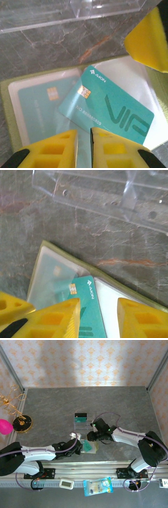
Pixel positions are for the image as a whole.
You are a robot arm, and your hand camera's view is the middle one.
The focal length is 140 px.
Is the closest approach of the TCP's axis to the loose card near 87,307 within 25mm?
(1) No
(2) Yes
1

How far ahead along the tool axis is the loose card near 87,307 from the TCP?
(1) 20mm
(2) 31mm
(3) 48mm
2

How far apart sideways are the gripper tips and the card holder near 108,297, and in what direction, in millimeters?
Right by 8mm

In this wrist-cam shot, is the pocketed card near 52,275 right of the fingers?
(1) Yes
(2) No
2

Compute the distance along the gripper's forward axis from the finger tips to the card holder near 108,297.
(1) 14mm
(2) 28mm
2

